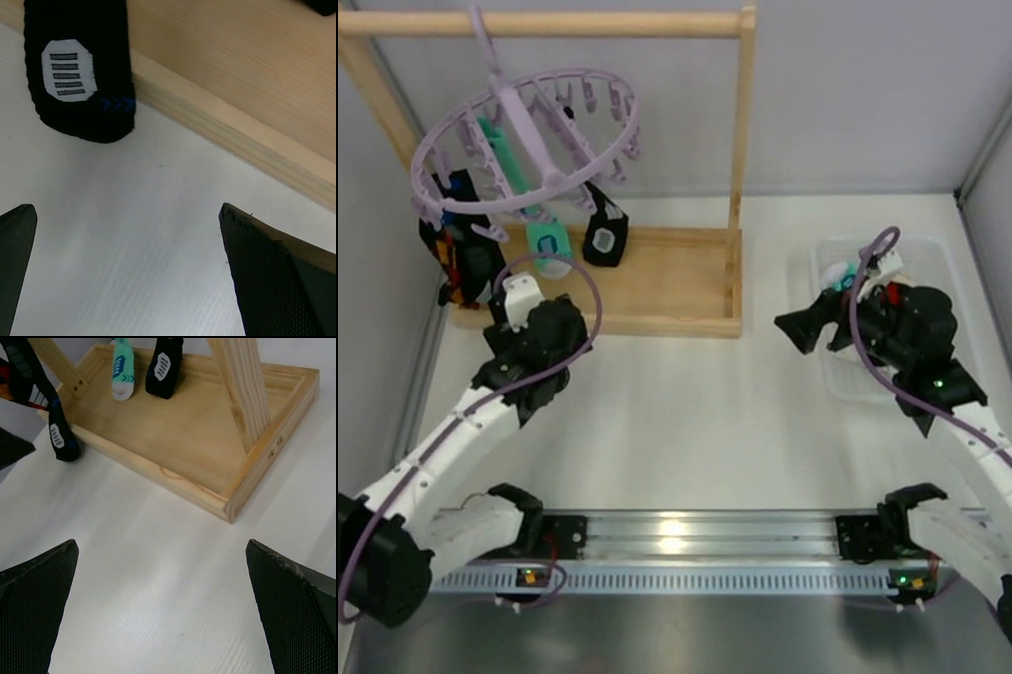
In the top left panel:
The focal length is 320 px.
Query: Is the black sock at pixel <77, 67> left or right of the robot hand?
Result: left
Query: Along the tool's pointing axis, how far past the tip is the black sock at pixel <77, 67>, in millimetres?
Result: 125
